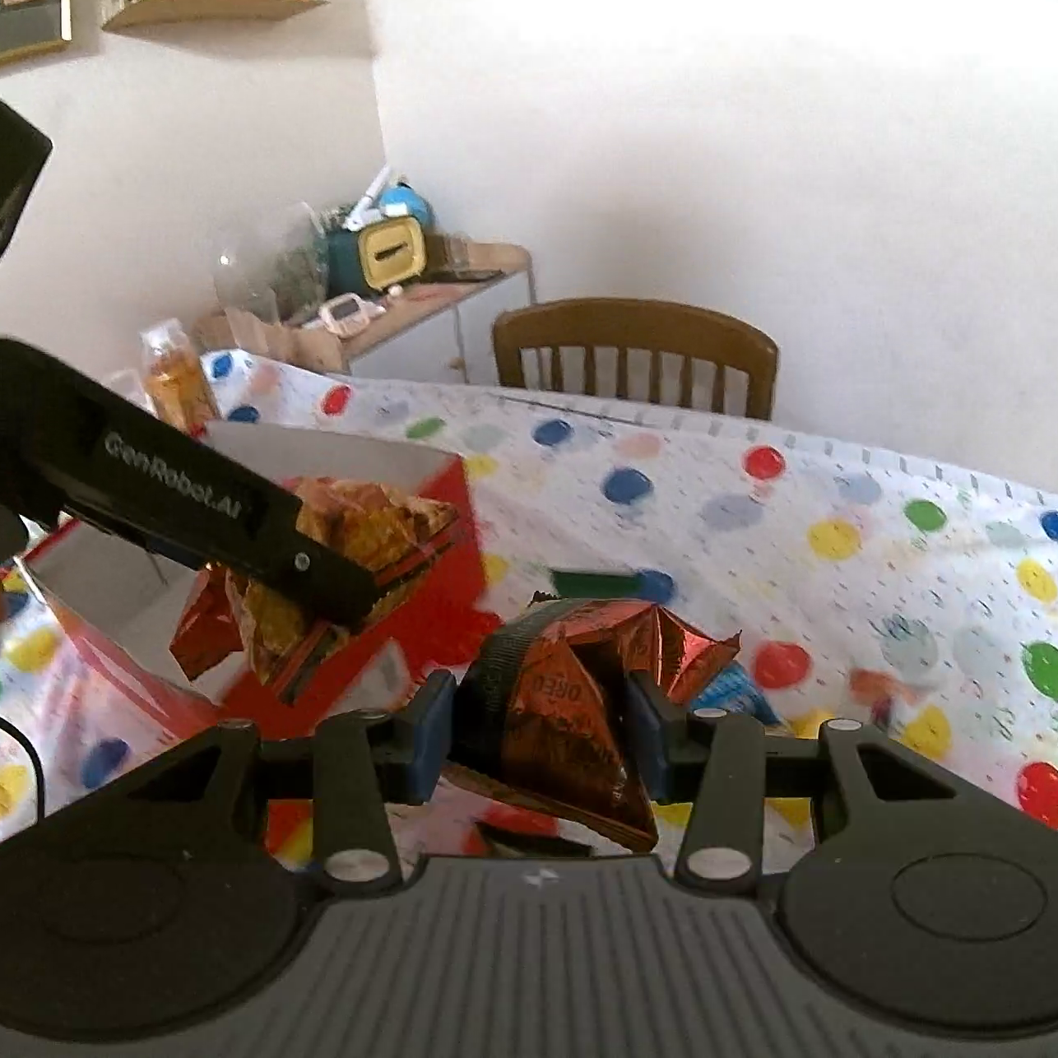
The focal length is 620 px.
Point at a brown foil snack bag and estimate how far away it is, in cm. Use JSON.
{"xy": [538, 717], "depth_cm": 11.8}
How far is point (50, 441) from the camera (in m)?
0.079
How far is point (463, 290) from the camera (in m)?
1.045
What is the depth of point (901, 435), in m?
1.069
